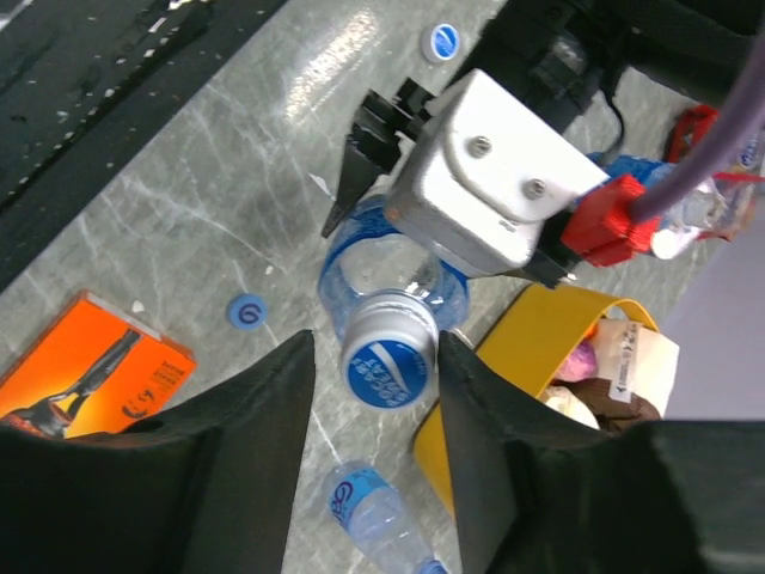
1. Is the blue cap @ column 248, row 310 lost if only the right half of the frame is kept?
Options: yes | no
yes
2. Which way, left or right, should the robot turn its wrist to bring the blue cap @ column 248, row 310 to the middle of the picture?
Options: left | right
left
